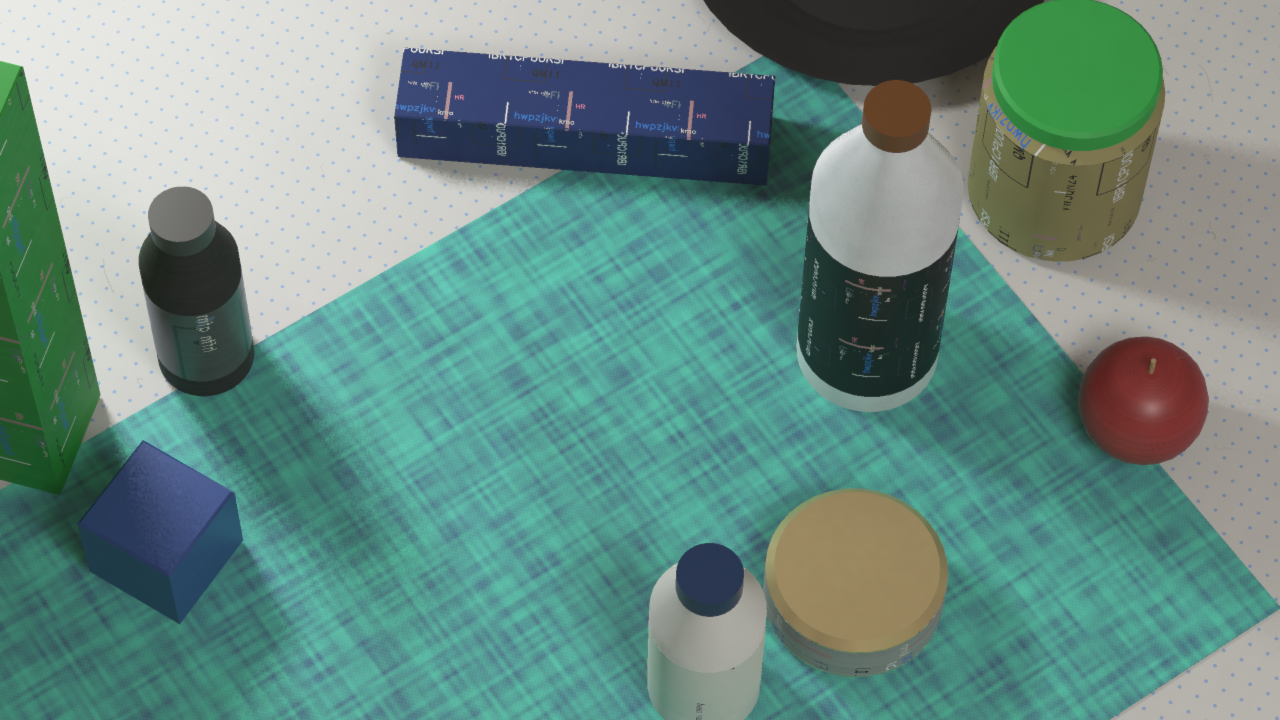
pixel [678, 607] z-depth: 1.68 m.
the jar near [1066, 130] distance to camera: 1.78 m.
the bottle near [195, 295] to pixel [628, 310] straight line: 0.23 m.
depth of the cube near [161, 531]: 1.75 m.
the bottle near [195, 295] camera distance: 1.76 m.
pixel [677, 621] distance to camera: 1.68 m.
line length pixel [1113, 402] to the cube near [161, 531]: 0.45 m.
